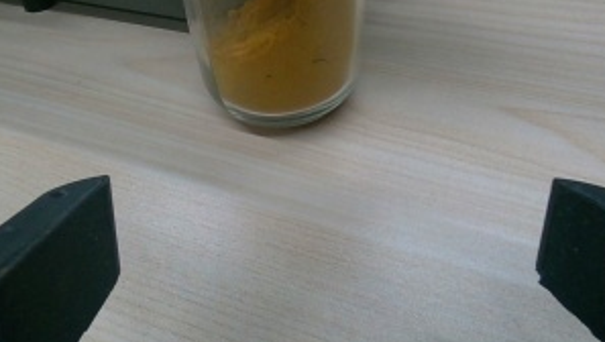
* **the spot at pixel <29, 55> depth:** 19.6cm
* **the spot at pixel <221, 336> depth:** 11.4cm
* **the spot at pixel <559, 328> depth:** 11.4cm
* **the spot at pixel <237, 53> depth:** 13.6cm
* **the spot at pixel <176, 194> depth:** 14.4cm
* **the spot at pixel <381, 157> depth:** 15.1cm
